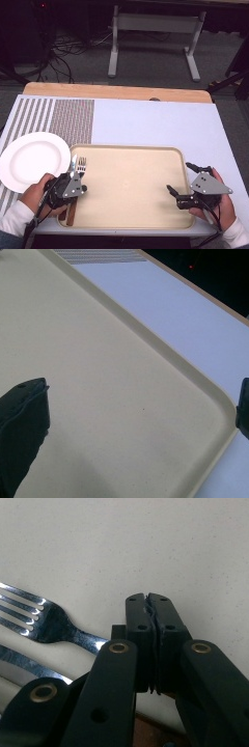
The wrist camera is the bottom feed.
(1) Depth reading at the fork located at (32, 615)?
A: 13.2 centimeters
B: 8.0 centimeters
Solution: A
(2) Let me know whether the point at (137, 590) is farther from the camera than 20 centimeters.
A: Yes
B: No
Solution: B
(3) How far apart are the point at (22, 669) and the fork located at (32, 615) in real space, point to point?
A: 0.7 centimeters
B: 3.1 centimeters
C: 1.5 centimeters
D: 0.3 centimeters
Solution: B
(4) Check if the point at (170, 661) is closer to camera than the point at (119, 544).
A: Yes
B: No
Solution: A
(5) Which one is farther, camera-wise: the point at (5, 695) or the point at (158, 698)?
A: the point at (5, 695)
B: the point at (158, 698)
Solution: A
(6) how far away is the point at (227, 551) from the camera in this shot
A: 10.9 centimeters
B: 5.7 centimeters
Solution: A
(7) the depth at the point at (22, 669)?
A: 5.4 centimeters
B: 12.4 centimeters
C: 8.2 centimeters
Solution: B
